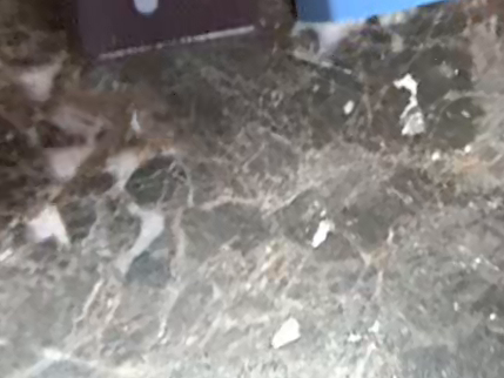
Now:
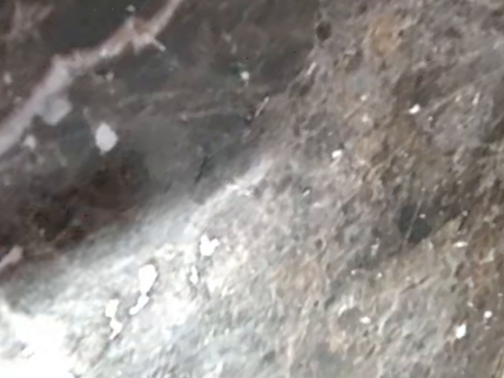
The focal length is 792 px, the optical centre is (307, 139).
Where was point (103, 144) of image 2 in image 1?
out of view
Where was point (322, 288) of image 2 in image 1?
out of view
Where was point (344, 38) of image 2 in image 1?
out of view
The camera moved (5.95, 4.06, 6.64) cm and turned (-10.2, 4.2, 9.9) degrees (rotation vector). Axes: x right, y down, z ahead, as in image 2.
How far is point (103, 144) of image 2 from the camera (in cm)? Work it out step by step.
Match in image 1: out of view, so can't triangulate
Depth ≈ 12.8 cm
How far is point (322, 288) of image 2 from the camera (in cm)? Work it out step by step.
Match in image 1: out of view, so can't triangulate
Depth ≈ 15.7 cm
